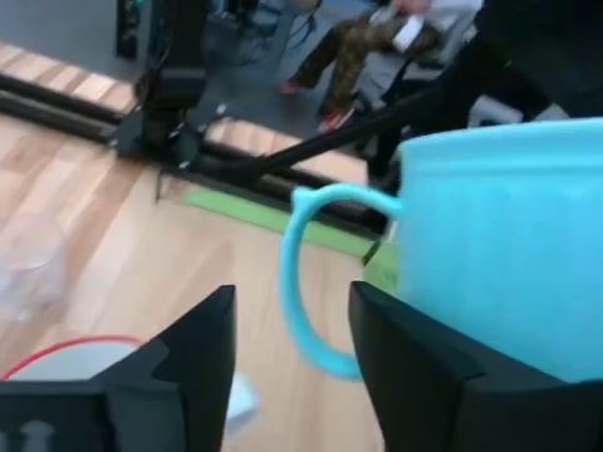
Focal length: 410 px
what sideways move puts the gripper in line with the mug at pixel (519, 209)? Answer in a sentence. The left/right gap between the gripper fingers and the mug at pixel (519, 209) measures 4.1 centimetres right.
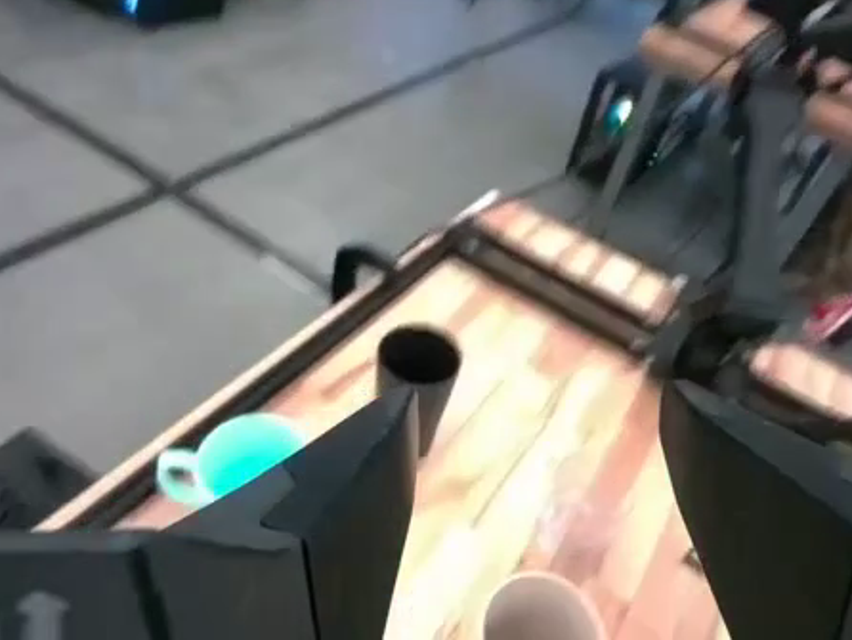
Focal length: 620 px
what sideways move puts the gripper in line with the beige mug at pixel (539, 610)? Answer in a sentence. The left/right gap between the gripper fingers and the beige mug at pixel (539, 610) measures 3.2 centimetres right.
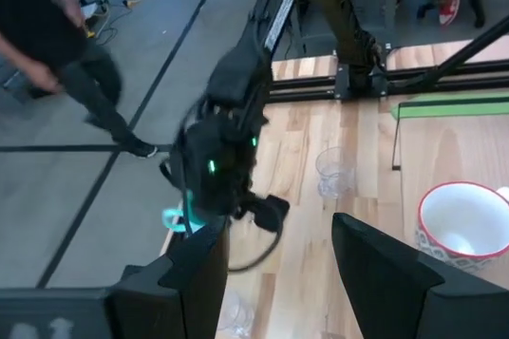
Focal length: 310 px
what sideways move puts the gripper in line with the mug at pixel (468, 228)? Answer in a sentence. The left/right gap between the gripper fingers and the mug at pixel (468, 228) measures 21.4 centimetres right.
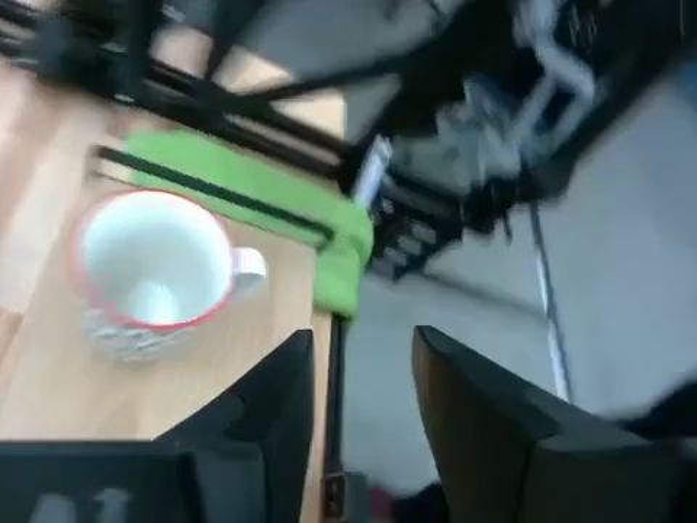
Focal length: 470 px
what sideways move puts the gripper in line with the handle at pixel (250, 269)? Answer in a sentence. The left/right gap between the gripper fingers and the handle at pixel (250, 269) measures 5.4 centimetres left.
